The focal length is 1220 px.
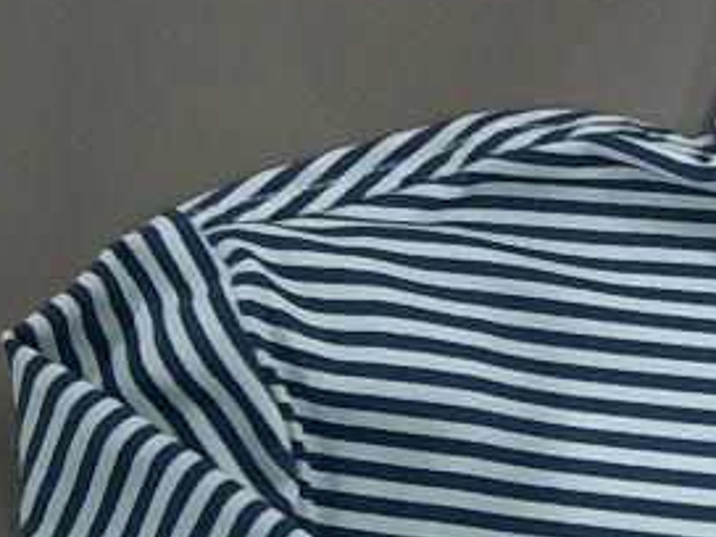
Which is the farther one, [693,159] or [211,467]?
[693,159]

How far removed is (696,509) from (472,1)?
0.397ft

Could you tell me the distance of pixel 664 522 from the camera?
0.229 meters

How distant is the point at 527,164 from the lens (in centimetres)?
25.1

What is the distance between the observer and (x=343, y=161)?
0.257m

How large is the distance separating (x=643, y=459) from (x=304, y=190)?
0.087 meters

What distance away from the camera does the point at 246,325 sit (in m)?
0.241

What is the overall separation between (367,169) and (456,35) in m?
0.039

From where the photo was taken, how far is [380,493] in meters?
0.232

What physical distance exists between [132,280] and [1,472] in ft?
0.141

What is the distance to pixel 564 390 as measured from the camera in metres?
0.237

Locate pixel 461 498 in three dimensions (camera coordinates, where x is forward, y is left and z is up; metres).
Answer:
(0.231, -0.020, -0.043)

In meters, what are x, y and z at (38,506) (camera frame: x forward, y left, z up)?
(0.237, 0.058, -0.044)

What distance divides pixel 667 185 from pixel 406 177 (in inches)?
2.15

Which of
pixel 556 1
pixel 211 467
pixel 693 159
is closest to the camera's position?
pixel 211 467

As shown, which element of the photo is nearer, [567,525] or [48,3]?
[567,525]

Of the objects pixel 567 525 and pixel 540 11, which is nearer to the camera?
pixel 567 525

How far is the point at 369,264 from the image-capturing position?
9.67 inches

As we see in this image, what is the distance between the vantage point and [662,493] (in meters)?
0.231

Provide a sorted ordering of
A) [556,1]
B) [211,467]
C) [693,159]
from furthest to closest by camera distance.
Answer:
[556,1] > [693,159] > [211,467]

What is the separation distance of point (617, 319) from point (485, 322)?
0.087 ft

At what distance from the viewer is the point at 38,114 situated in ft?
0.882

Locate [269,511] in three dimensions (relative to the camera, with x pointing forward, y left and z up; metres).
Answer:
(0.220, 0.015, -0.042)
